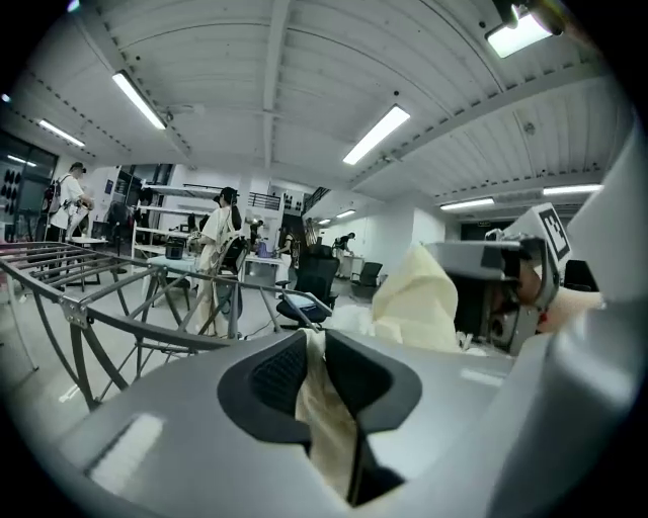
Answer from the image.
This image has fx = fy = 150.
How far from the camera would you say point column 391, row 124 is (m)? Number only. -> 1.21
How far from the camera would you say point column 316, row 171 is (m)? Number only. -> 3.37
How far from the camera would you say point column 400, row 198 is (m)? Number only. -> 3.59
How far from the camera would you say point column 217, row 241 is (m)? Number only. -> 1.18
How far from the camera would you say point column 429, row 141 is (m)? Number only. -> 1.46
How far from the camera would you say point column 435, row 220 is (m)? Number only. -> 3.41
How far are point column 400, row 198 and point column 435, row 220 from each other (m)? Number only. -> 1.12
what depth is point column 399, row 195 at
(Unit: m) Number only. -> 3.65
